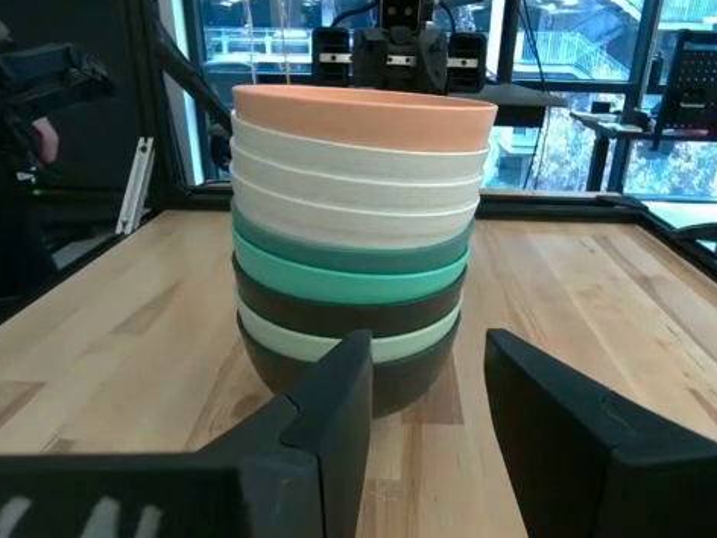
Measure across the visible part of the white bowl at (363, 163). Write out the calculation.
Actual size ~ 12.6 cm
Edges: (234, 138), (480, 172)
Size in pixels = sqrt((480 - 234)**2 + (172 - 138)**2) = 248 px
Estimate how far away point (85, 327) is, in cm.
44.9
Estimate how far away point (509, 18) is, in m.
1.43
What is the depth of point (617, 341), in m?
0.45
